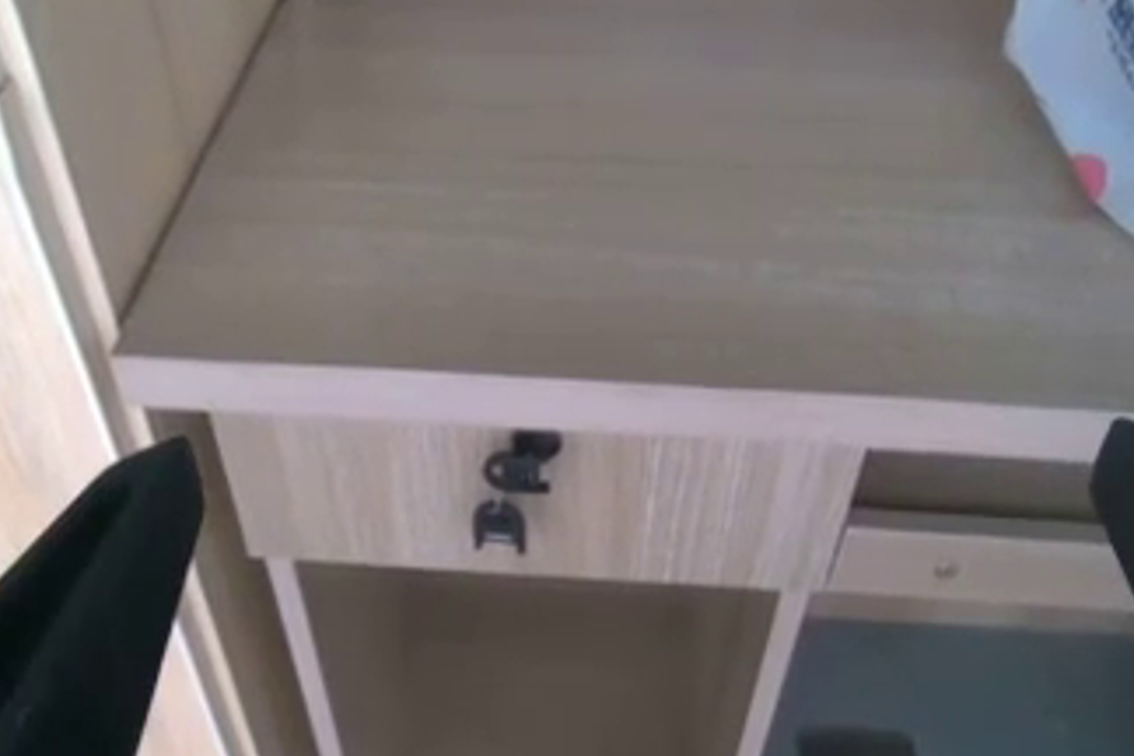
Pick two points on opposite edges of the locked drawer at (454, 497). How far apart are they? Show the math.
Actual size: about 28.1 cm
Endpoints: (232, 486), (840, 518)
Size in pixels = sqrt((840 - 232)^2 + (518 - 486)^2) = 609 px
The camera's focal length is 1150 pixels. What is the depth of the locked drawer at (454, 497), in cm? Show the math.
Depth = focal length * actual size / size in pixels = 1150 * 28.1 / 609 = 53.1 cm
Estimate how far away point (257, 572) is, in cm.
66.2
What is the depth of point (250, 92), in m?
0.587
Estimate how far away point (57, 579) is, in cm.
10.4
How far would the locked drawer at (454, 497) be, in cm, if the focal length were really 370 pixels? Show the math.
Depth = focal length * actual size / size in pixels = 370 * 28.1 / 609 = 17.1 cm
